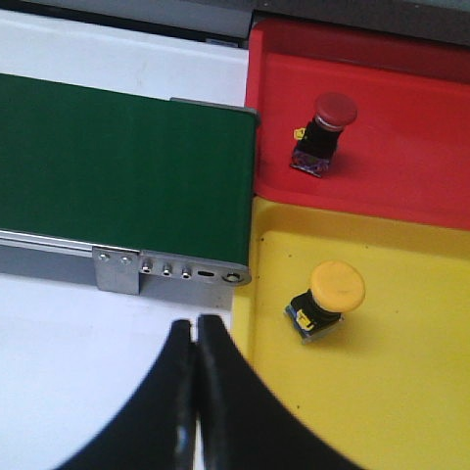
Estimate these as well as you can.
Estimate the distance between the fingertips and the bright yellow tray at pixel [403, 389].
It measures 12.3 inches.

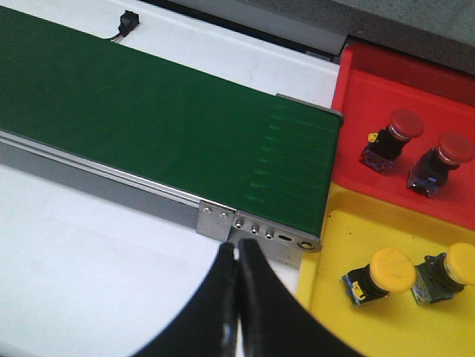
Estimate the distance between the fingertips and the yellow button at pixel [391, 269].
It measures 8.8 inches.

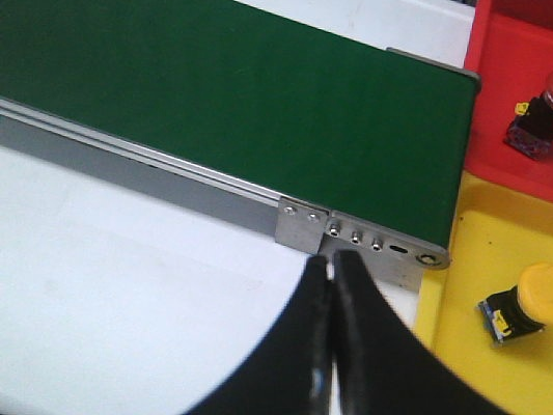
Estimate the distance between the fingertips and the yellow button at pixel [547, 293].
It measures 8.8 inches.

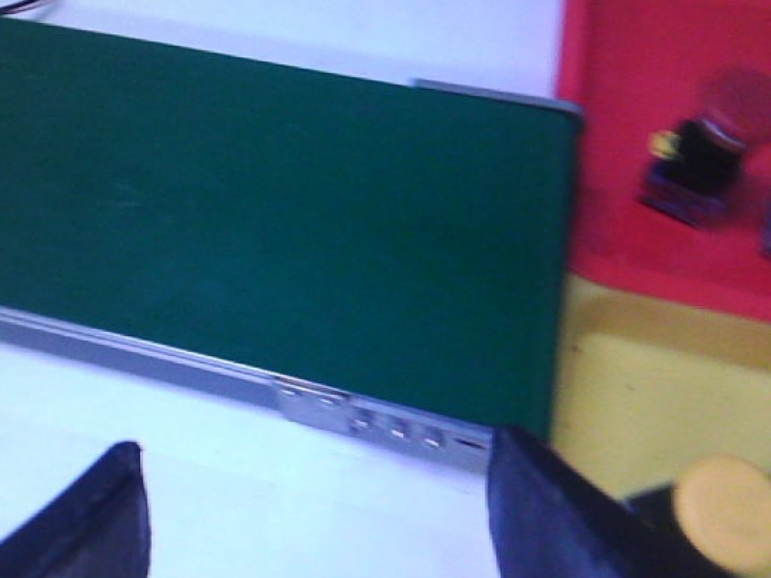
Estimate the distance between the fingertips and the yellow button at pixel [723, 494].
It measures 7.8 inches.

